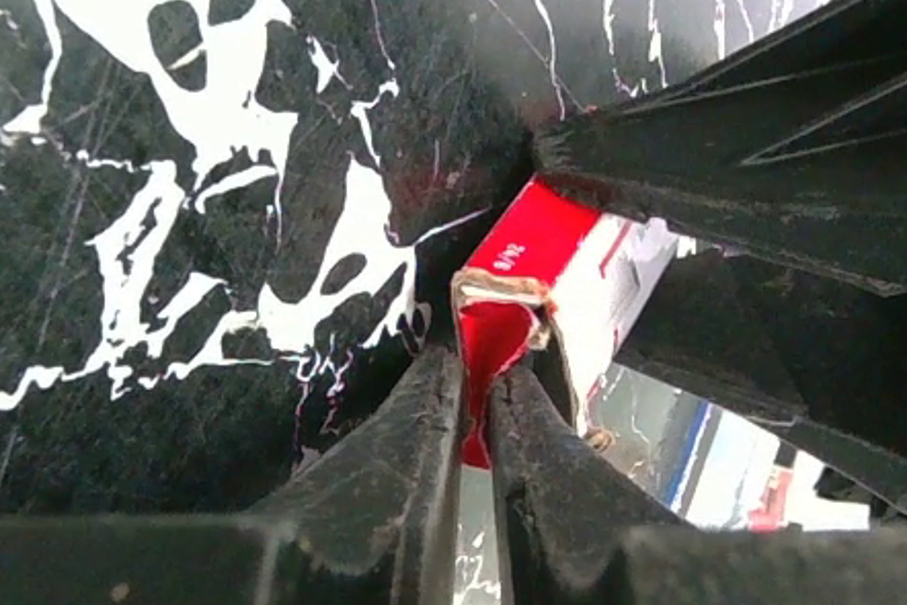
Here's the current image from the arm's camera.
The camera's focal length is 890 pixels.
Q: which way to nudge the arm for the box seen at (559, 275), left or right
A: right
